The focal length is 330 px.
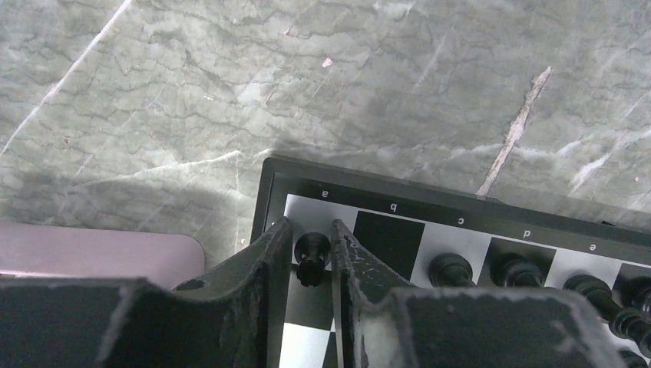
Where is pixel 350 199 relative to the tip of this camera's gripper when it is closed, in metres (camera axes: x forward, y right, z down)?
(0.002, 0.018, -0.011)

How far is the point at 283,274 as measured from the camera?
132 millimetres

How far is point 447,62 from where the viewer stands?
15.5 cm

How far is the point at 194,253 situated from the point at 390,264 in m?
0.097

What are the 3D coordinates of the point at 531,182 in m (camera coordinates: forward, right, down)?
(0.164, 0.103, -0.002)

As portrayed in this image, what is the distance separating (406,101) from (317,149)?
4.9 cm

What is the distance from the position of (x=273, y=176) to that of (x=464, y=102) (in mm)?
97

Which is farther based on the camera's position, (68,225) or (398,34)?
(68,225)

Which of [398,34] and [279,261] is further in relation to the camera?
[398,34]

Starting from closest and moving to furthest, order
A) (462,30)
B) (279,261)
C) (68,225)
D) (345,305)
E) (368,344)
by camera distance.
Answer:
(368,344)
(345,305)
(279,261)
(462,30)
(68,225)

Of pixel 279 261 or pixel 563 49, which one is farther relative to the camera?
pixel 563 49

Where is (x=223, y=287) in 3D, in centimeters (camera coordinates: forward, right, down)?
(7.5, -2.3, 2.3)

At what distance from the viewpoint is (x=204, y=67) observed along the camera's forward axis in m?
0.158

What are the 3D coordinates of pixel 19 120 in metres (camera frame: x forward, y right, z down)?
(0.164, -0.153, -0.033)

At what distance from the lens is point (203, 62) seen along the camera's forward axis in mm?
157

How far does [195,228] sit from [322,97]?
9.3 centimetres

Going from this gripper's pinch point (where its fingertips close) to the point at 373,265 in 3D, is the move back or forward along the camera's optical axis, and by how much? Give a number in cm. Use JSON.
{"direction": "back", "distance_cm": 5.7}

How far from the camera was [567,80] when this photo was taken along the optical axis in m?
0.155

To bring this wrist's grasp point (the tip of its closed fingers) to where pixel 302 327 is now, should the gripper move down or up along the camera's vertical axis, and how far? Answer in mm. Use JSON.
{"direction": "down", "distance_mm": 53}

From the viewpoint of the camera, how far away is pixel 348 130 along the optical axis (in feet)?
0.531

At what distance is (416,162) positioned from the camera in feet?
0.538

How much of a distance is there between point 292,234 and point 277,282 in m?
0.039

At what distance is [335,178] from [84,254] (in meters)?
0.110

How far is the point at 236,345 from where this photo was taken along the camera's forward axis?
0.206 feet

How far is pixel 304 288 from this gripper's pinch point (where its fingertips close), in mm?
34

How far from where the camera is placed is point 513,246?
15.3 cm

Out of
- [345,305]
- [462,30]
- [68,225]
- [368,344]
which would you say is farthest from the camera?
[68,225]
